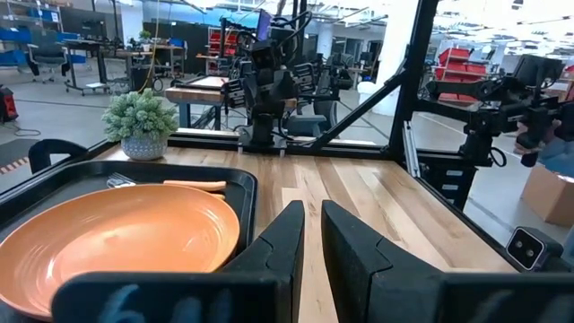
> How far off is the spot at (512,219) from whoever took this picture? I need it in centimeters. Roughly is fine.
Roughly 244 centimeters
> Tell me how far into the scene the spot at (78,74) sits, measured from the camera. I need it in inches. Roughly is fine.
Roughly 186 inches
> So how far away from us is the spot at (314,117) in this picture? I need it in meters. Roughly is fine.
Roughly 2.14 meters
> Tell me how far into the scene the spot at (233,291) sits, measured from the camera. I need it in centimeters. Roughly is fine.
Roughly 4 centimeters
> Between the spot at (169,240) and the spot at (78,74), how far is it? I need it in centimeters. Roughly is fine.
Roughly 568 centimeters
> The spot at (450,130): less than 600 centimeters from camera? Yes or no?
Yes
